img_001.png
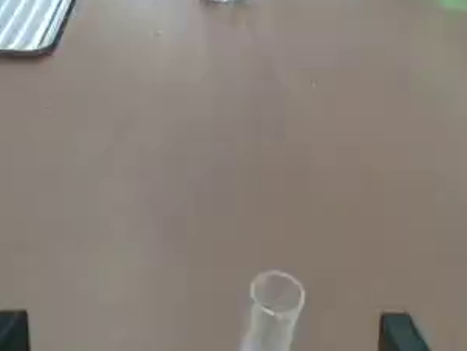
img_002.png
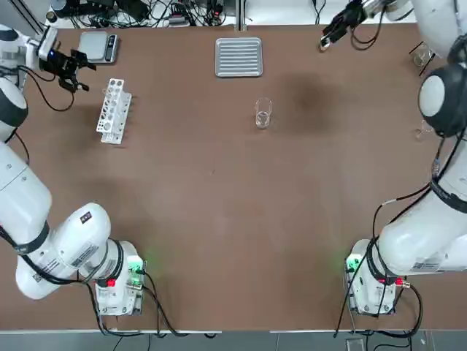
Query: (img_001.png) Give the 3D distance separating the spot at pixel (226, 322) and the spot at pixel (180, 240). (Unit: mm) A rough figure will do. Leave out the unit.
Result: 82
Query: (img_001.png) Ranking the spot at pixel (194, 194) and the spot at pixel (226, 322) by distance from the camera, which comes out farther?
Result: spot at pixel (194, 194)
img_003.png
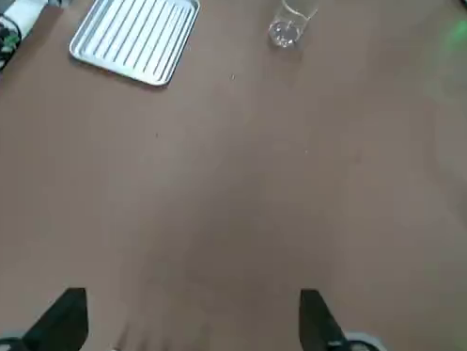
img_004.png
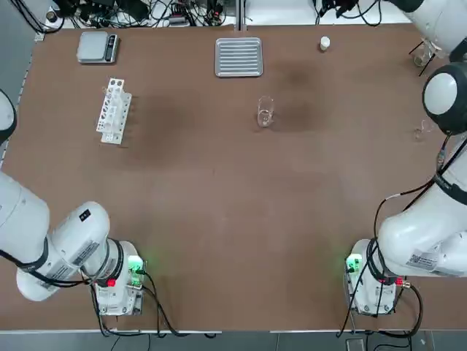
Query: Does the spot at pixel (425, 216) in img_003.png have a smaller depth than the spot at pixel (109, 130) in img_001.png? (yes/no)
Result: no
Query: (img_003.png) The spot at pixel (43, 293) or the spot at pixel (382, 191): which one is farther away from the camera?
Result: spot at pixel (382, 191)
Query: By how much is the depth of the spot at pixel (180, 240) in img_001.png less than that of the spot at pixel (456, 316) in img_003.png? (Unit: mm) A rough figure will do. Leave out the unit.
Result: 194
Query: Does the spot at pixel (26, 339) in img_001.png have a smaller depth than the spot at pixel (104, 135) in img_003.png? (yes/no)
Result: yes
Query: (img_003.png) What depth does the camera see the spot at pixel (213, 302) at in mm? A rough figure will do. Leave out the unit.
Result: 565
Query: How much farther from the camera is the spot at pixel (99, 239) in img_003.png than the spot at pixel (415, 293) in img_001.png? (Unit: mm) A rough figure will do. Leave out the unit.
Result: 110
